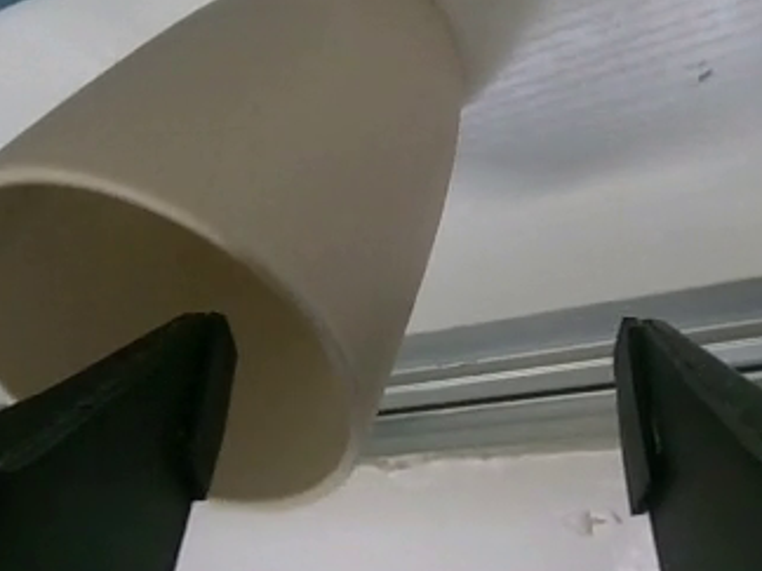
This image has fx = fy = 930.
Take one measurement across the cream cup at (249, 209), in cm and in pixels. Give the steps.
Physical size ~ 6.3 cm
Edges: (55, 110), (415, 294)
Size in the image = sqrt((415 - 55)**2 + (294 - 110)**2) = 404 px
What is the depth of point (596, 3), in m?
0.202
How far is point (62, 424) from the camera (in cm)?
9.8
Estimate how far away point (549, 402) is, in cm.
29.0
